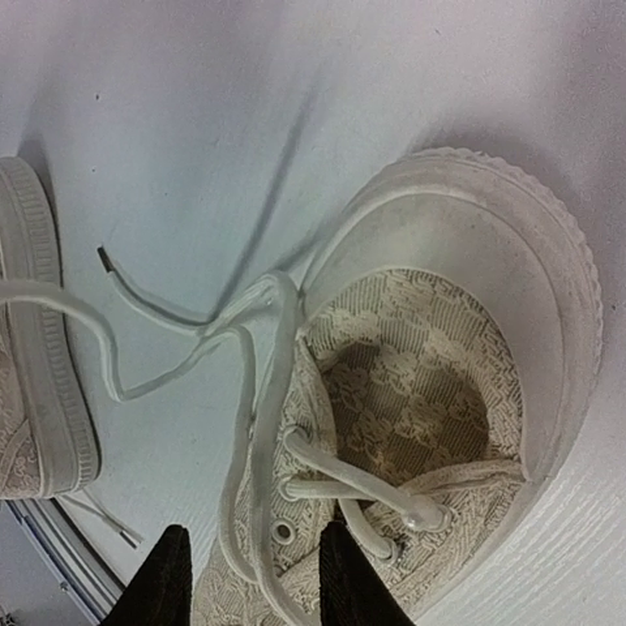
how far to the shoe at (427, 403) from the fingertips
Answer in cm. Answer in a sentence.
It measures 6 cm.

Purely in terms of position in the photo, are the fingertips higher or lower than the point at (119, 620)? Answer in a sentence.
The fingertips are higher in the photo.

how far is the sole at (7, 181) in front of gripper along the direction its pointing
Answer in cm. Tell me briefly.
22 cm.

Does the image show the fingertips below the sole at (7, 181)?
Yes.

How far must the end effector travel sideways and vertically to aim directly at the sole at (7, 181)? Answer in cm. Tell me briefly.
About 17 cm to the left and 5 cm up.

